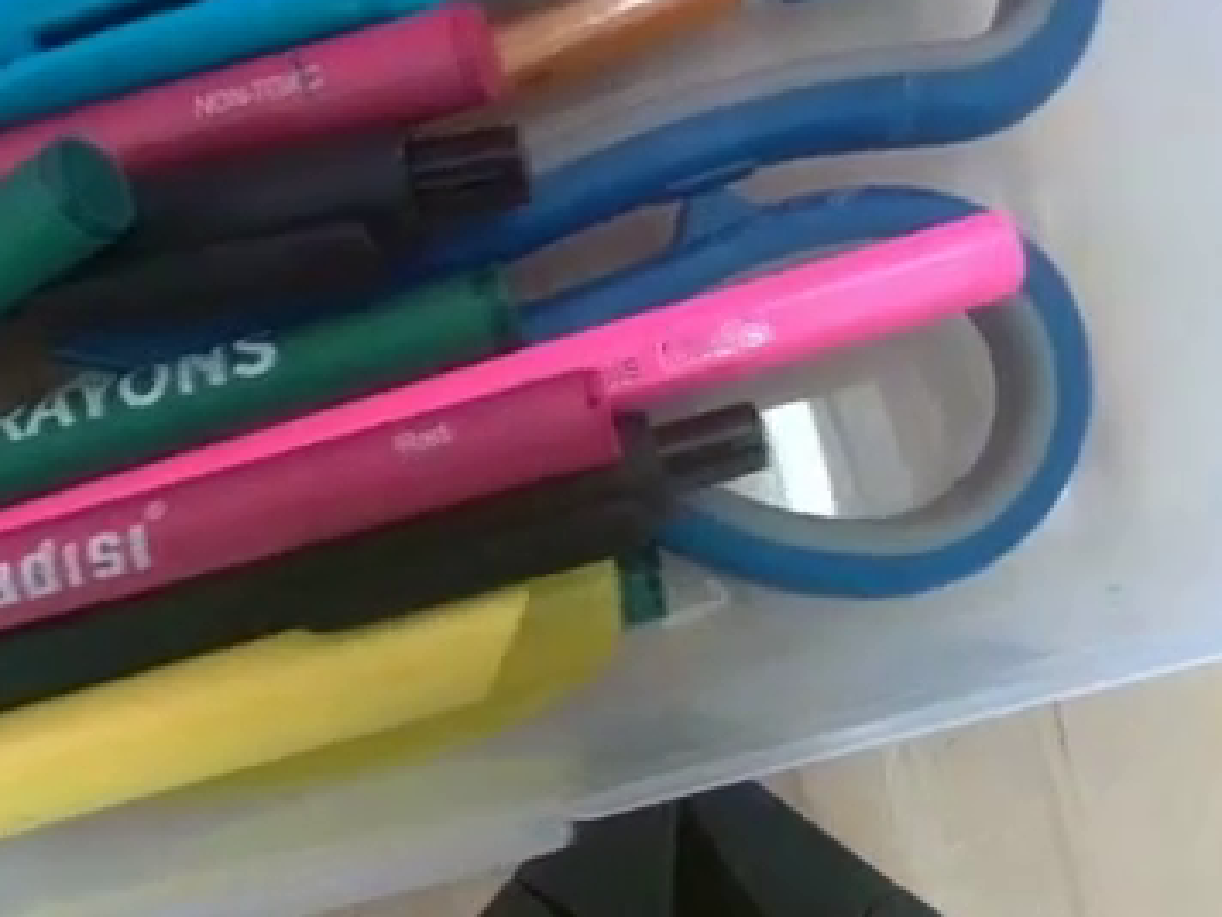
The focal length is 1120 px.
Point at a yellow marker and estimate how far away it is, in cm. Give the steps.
Position in the image: (145, 726)
Opposite edges: (23, 710), (50, 823)
Size in the image = sqrt((50 - 23)^2 + (823 - 710)^2) = 116 px
Real size ≈ 1.0 cm
Depth = focal length * real size / size in the image = 1120 * 1.0 / 116 = 9.7 cm
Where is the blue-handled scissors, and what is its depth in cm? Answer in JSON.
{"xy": [966, 451], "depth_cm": 11.2}
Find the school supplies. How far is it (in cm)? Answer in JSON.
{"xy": [111, 485], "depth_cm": 9.0}
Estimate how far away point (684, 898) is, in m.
0.087
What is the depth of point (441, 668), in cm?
8.9
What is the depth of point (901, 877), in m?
0.116
